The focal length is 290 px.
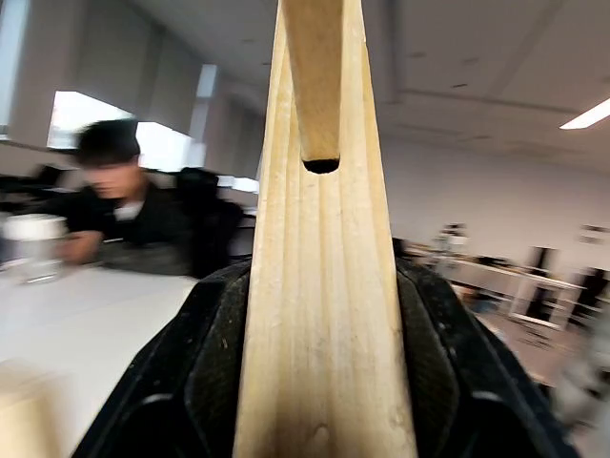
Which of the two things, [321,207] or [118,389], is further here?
[321,207]

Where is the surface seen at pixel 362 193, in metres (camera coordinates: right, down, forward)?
(0.014, -0.015, 0.083)

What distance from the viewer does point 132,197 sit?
930 millimetres

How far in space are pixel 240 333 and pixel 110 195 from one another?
105.2 centimetres

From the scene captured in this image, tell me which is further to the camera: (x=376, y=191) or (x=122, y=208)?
(x=122, y=208)

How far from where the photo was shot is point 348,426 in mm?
63

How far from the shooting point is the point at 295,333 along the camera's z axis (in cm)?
7.1

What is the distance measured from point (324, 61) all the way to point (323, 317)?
5.7 centimetres

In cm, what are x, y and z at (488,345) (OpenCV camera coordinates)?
(3.3, 1.9, 5.5)

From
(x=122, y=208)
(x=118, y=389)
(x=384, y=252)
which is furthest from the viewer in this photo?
(x=122, y=208)

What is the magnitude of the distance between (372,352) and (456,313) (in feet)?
0.07

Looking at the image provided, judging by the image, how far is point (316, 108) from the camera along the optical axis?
2.76 inches

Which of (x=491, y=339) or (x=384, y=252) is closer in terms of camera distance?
(x=491, y=339)

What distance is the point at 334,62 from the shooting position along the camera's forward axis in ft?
0.20

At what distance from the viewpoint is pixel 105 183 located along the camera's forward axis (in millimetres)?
880

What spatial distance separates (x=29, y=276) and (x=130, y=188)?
361mm

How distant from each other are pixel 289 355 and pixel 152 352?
0.03 m

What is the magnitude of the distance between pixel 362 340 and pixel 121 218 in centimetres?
106.9

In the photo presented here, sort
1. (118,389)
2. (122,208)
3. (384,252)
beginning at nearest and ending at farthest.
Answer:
(118,389) → (384,252) → (122,208)

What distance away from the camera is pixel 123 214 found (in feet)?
3.05

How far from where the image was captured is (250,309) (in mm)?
74

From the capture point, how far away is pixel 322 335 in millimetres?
70

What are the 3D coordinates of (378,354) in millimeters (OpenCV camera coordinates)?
(15, 25, 67)
